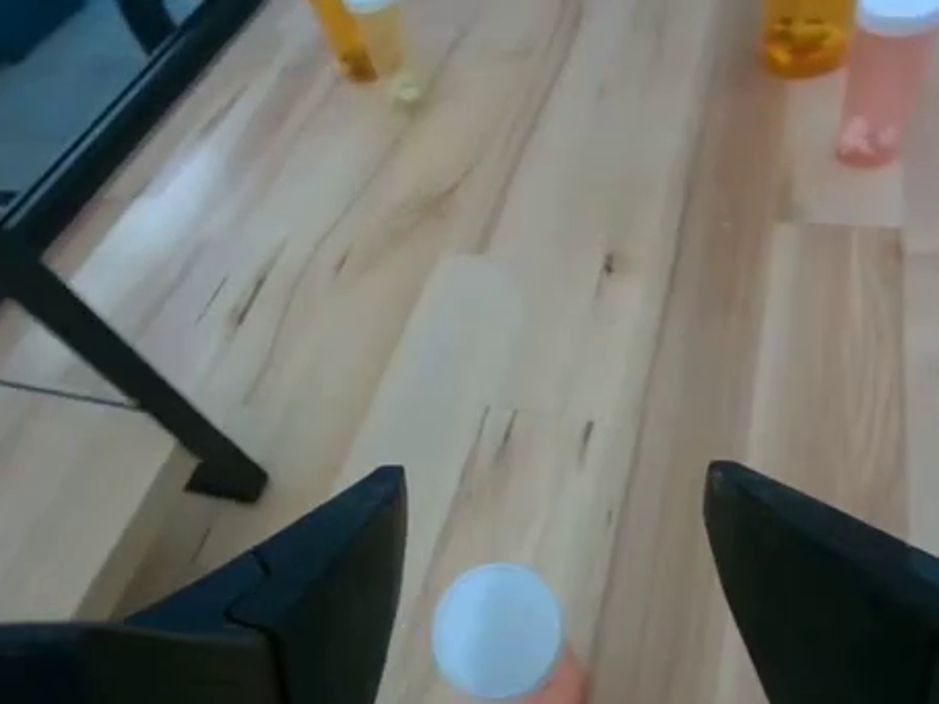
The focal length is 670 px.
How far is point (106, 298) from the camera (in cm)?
32.1
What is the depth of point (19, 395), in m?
0.23
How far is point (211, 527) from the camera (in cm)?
23.3
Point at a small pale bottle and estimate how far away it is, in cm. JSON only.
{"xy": [384, 34], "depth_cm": 32.6}
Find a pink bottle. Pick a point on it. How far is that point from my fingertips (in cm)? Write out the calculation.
Where the fingertips would meet: at (555, 495), depth ≈ 11.0 cm
Pink bottle: at (884, 96), depth ≈ 24.1 cm
Forward = object depth - fingertip depth = 24.1 - 11.0 = 13.1 cm
Right of the fingertips ≈ 13.2 cm
Down from the fingertips ≈ -12.2 cm
Total distance = sqrt(forward^2 + right^2 + down^2) = sqrt(13.1^2 + 13.2^2 + (-12.2)^2) = 22.2 cm
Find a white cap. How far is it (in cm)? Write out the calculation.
Position in the image: (498, 630)
Edges: (487, 564), (507, 699)
Apparent span = sqrt((507 - 487)^2 + (699 - 564)^2) = 136 px
Real span ≈ 2.6 cm
Distance from the camera = focal length * real span / apparent span = 670 * 2.6 / 136 = 12.8 cm
